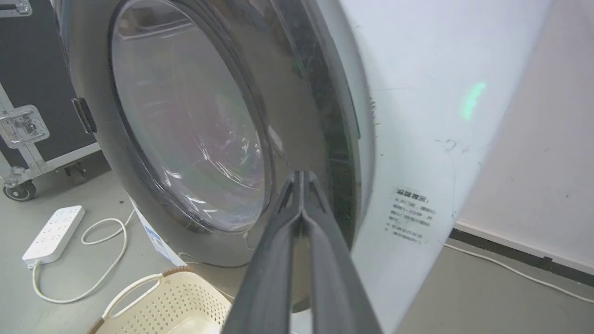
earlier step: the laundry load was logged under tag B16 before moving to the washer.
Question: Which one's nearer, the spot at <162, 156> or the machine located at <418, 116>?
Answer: the machine located at <418, 116>

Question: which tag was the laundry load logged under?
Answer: tag B16

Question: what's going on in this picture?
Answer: a gripper is pointing toward the closed round door of a white washing machine, with a cream basket, a white power strip and a black wheeled case around it on a grey floor.

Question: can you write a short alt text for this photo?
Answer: a gripper in front of a front-loading washing machine with a basket and a power strip on the floor nearby.

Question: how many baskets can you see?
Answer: there's one basket, at the bottom of the view.

